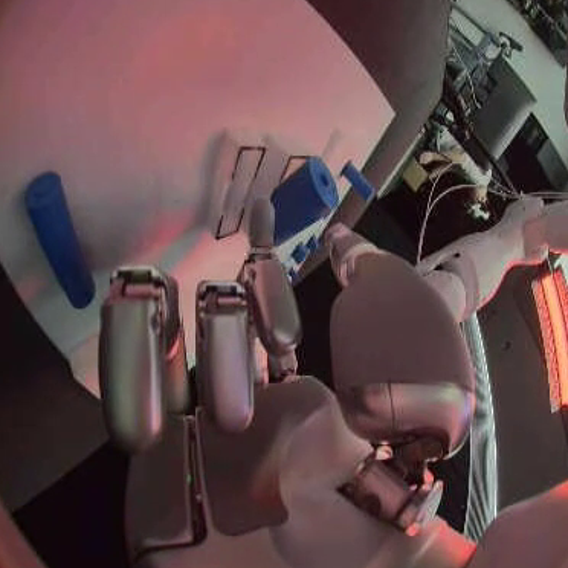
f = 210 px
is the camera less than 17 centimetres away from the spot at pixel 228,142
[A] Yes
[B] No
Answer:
A
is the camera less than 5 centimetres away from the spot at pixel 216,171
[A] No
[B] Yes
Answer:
A
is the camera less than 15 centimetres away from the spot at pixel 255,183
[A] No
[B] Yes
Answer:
B
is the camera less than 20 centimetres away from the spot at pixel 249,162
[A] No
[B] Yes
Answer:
B
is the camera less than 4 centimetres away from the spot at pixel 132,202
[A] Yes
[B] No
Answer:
B
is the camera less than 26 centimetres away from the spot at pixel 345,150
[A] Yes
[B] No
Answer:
A
